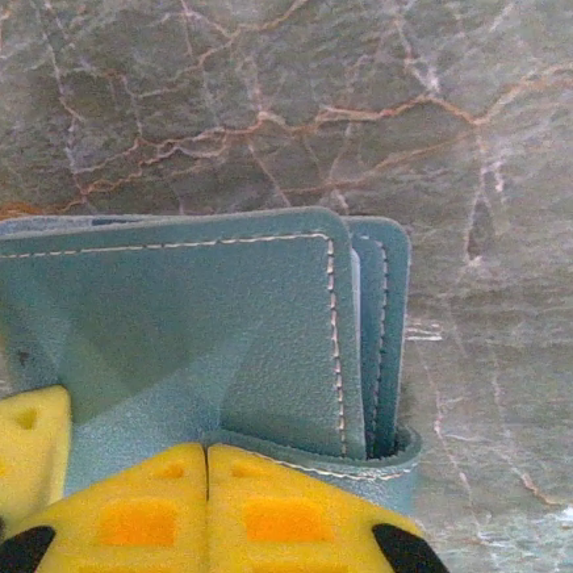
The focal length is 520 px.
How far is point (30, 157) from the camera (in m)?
0.100
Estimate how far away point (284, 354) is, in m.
0.083
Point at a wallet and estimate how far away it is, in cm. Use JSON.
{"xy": [245, 330], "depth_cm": 8.3}
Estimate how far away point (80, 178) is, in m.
0.099
